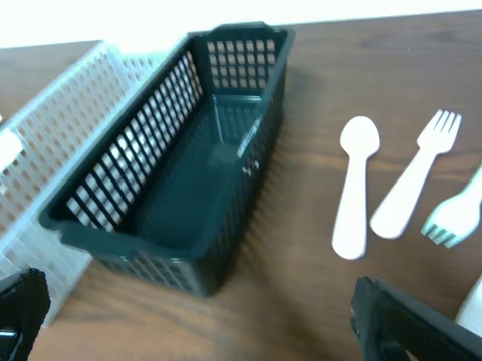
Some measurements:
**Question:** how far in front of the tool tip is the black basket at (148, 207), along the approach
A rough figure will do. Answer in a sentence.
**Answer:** In the pointing direction, the distance still to close between the jaws and the black basket at (148, 207) is 21 centimetres.

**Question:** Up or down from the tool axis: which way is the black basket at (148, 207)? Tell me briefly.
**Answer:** It's down.

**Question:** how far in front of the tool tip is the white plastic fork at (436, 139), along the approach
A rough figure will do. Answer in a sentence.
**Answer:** In the pointing direction, the distance still to close between the jaws and the white plastic fork at (436, 139) is 22 centimetres.

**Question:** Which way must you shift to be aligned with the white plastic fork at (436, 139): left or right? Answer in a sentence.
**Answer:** The white plastic fork at (436, 139) is positioned to the gripper's right.

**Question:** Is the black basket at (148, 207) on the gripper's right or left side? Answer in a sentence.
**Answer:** Relative to the gripper, the black basket at (148, 207) is on the left.

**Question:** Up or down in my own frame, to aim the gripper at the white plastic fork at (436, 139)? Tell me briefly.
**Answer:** Move the gripper down.

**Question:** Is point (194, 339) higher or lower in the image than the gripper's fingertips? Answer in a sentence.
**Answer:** In the image, point (194, 339) appears lower than the gripper's fingertips.

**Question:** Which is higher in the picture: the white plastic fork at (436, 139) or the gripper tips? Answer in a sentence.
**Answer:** The white plastic fork at (436, 139) is higher in the picture.

